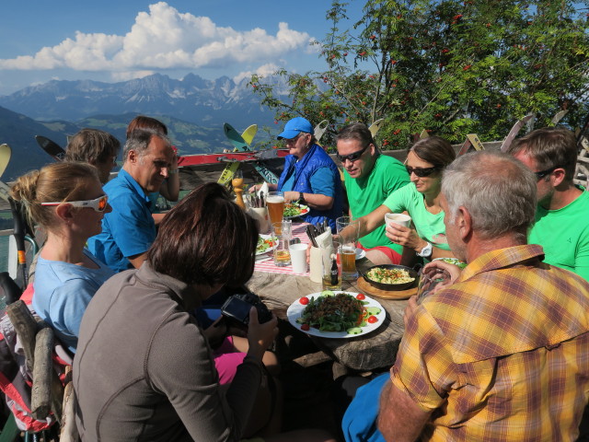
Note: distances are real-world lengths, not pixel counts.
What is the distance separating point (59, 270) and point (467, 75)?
8.50 metres

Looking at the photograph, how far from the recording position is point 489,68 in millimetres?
8234

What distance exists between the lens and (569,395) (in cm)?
129

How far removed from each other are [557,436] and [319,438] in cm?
103

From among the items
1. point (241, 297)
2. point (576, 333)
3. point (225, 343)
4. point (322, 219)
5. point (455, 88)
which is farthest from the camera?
point (455, 88)

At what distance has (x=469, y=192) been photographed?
1463mm

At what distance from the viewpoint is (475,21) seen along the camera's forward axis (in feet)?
27.8

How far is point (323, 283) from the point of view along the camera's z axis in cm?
248

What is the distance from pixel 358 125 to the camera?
160 inches

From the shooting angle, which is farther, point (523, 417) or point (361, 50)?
point (361, 50)

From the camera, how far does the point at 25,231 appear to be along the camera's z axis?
3.36 metres

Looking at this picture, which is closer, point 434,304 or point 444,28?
point 434,304

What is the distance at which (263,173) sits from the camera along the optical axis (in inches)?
223

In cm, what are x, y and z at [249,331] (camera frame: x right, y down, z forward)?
(-22, 55, 183)

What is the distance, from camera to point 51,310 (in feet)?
6.09

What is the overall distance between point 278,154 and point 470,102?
19.3 feet

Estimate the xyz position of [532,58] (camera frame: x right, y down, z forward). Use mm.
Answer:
(5523, -3771, 8445)

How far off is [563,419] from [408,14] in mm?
8695

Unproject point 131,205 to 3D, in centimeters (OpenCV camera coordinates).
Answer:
(-131, -12, 291)

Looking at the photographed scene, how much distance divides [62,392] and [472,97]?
8756mm

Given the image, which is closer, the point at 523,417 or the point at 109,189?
the point at 523,417

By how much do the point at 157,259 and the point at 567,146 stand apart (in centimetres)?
258

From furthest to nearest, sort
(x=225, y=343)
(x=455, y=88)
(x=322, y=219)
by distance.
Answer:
(x=455, y=88), (x=322, y=219), (x=225, y=343)
